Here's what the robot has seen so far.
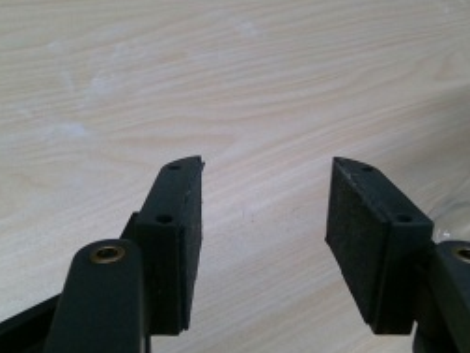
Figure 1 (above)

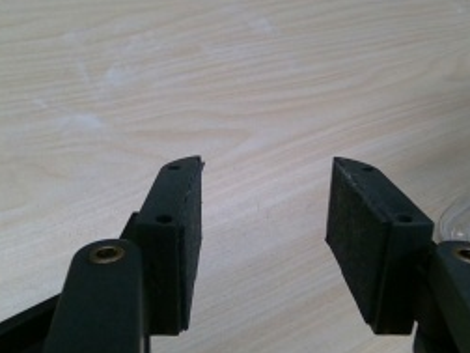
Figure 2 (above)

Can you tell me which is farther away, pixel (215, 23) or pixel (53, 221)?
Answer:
pixel (215, 23)
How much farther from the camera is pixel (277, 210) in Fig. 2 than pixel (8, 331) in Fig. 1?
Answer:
15.1 cm
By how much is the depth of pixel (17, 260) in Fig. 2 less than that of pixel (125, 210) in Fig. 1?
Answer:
3.1 cm
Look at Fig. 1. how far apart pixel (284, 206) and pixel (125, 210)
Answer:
8.5 cm
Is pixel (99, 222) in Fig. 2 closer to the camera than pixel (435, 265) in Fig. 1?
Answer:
no
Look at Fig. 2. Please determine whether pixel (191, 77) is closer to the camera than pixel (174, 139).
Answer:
no
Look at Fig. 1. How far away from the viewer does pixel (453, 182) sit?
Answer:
26.7 cm
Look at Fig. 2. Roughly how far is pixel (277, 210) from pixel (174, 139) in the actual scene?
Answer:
7.1 cm
